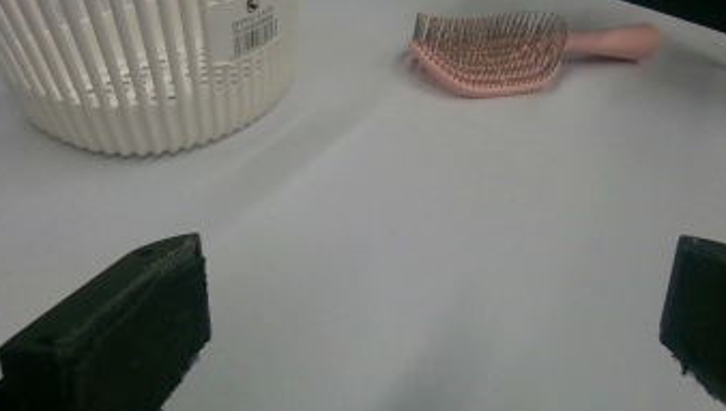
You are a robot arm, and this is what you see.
- The basket at (132, 59) vs the hairbrush at (497, 52), which is nearer the lens?
= basket
- Which sits in front relative to the camera, the spot at pixel (368, 405) or the spot at pixel (643, 153)?
= spot at pixel (368, 405)
- whether the spot at pixel (353, 33) is farther from the viewer than the spot at pixel (561, 375)
Yes or no?
= Yes.
- Along the viewing direction, how far away is the spot at pixel (340, 160)? Use cm.
= 25.9
- Tell me the distance from the viewpoint to the spot at pixel (258, 205). Use cm.
= 22.8
- What is the depth value of the spot at pixel (291, 134)? Use cm.
= 27.2
- Measure the spot at pixel (258, 205) to the hairbrush at (497, 52), straight line. Use cm.
= 22.9
